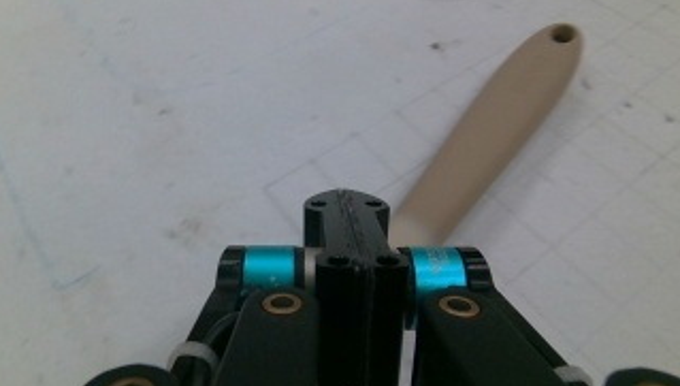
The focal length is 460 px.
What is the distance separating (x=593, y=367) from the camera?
12.7cm

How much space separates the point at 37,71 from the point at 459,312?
7.75 inches

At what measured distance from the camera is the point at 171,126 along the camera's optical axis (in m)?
0.169

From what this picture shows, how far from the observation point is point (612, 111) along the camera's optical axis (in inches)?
7.17

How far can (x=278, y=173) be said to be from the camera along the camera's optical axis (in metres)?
0.159

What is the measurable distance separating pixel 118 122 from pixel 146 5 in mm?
75

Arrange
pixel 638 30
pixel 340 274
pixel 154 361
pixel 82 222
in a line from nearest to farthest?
pixel 340 274 → pixel 154 361 → pixel 82 222 → pixel 638 30

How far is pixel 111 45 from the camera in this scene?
194 mm

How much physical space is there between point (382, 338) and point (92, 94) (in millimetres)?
160

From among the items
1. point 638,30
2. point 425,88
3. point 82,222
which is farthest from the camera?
point 638,30

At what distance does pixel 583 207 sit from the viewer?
0.513ft

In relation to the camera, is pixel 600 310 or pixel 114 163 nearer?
pixel 600 310

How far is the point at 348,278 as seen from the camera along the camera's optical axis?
0.235 feet

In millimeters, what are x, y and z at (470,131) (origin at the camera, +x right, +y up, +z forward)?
(44, 21, 166)

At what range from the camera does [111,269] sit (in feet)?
0.442

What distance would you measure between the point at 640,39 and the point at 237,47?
0.169 m

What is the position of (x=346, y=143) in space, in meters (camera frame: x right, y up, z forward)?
(0.002, 0.017, 0.168)

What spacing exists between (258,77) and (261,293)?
135 mm

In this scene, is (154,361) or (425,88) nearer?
(154,361)

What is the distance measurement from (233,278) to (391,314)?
0.087 feet

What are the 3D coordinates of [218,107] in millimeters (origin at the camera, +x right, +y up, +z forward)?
(-47, 33, 176)

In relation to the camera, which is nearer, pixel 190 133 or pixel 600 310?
pixel 600 310

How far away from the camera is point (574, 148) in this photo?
0.561 ft
